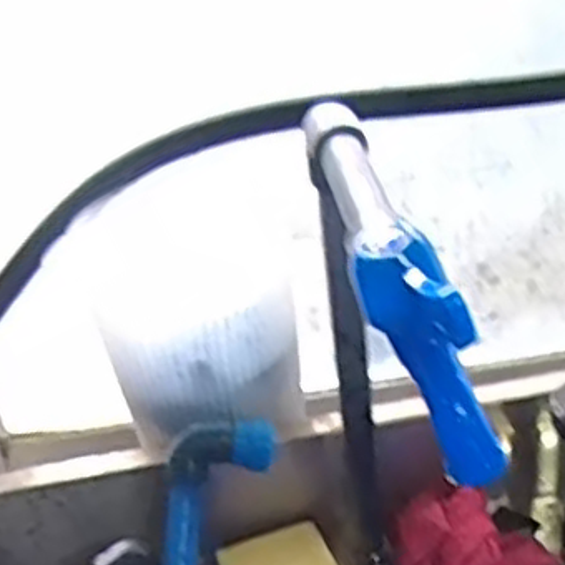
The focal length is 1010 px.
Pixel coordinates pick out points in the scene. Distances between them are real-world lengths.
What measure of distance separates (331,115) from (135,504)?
0.338 m

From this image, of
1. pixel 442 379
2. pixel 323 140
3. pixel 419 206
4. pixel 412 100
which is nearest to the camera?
pixel 442 379

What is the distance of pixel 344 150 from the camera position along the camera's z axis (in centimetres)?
45.8

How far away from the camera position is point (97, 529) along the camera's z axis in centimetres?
70.0

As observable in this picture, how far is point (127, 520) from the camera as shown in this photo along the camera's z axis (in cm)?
69.7

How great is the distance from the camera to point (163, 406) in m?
0.692

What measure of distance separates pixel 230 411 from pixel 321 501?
0.104 m

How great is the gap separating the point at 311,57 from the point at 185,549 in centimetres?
36.0

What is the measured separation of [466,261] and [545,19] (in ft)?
0.632

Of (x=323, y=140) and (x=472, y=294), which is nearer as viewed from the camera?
(x=323, y=140)

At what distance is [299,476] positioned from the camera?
0.712 m

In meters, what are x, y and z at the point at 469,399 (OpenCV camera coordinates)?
(0.061, 0.038, 0.327)

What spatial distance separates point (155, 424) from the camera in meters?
0.718

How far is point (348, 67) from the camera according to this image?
0.753 m

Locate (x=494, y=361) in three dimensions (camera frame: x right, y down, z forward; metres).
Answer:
(0.179, 0.067, 0.843)

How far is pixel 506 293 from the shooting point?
2.664 ft

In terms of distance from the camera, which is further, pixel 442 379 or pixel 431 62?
pixel 431 62

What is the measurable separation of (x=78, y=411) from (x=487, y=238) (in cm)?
35.9

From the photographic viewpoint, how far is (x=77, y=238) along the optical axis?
2.264 feet

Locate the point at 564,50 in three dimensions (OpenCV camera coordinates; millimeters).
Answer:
(195, -160, 701)

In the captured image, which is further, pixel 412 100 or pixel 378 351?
pixel 378 351

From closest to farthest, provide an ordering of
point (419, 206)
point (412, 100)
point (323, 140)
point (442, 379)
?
1. point (442, 379)
2. point (323, 140)
3. point (412, 100)
4. point (419, 206)

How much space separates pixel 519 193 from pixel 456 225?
0.053 meters
